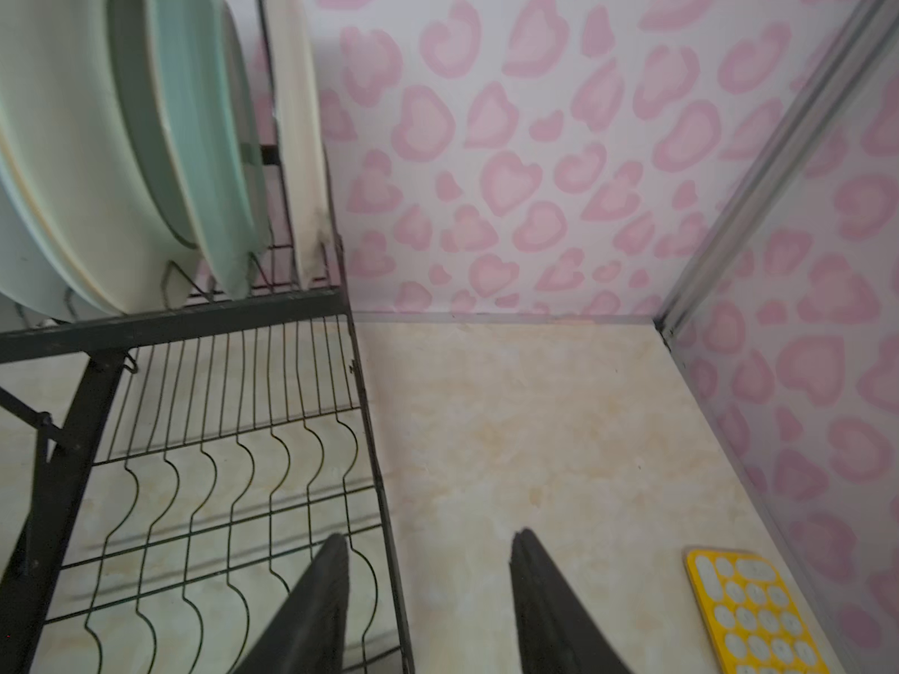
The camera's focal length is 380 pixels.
With respect to the gripper's fingertips, which is closer: the yellow calculator or the white plate seen at column 30, row 45? white plate
Looking at the picture, is the dish rack seen at column 206, row 464 to the right or to the left of the fingertips? left
When the white plate seen at column 30, row 45 is the comparison point, does the dish rack seen at column 206, row 464 sit farther from the camera or closer to it? farther
Which vertical direction in the image is the yellow calculator from the dish rack seen at column 206, row 464? Answer up or down. down
